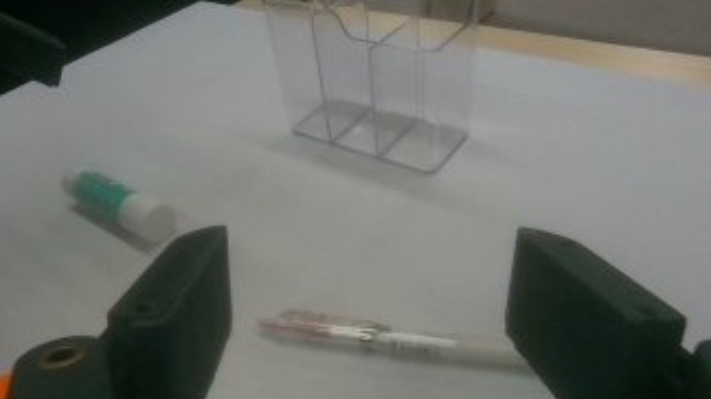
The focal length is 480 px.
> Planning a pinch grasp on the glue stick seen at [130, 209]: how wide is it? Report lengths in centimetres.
2.4
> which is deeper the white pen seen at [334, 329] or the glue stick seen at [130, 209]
glue stick
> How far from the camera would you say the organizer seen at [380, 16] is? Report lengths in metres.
0.329
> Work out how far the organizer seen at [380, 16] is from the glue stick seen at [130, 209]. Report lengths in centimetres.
21.1
